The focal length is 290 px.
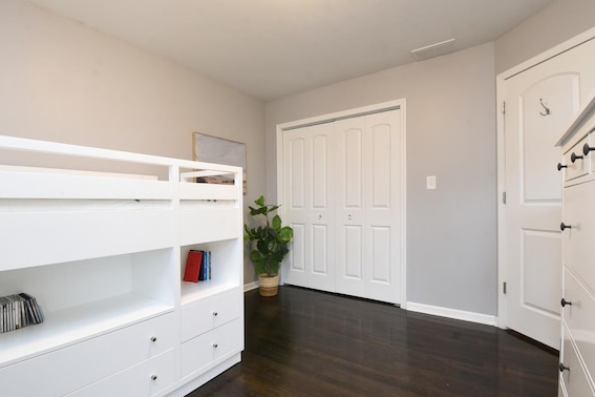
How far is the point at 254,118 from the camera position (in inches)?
141

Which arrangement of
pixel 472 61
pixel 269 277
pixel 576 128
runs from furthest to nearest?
pixel 269 277 > pixel 472 61 > pixel 576 128

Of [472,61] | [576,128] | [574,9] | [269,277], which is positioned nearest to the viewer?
[576,128]

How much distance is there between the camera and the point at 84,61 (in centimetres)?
202

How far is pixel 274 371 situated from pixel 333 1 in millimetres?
2395

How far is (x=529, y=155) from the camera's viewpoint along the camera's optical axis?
2.21 m

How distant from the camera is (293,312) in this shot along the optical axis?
8.92ft

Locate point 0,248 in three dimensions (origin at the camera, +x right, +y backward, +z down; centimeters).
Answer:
(-104, -94, 18)

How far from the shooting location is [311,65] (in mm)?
2817

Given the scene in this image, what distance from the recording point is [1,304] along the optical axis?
1189 millimetres

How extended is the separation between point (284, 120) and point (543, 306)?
9.83 ft

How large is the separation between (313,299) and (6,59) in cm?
310

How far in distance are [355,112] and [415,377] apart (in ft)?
7.99

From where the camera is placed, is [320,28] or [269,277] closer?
[320,28]

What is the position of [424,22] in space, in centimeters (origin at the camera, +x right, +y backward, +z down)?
(92, -218, -128)

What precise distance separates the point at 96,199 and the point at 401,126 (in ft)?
8.61

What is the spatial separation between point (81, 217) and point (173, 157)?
1546 millimetres

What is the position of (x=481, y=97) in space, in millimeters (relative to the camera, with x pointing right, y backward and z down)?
(1540, -2523, -850)

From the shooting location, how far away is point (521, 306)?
226 centimetres

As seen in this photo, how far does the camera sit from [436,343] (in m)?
2.12

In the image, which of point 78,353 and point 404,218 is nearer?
point 78,353

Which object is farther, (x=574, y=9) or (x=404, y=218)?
(x=404, y=218)

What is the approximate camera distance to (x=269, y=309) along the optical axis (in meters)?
2.80
